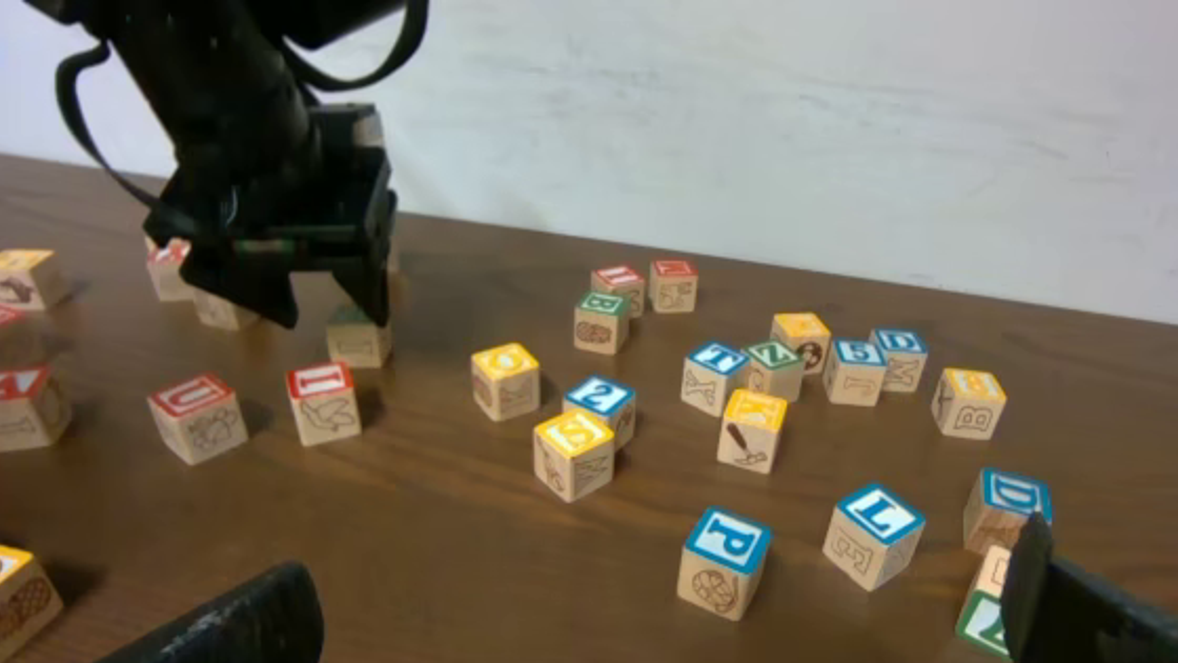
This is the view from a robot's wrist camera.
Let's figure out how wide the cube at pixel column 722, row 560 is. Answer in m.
0.033 meters, roughly.
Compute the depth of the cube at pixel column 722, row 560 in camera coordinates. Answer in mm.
It's 279 millimeters away.
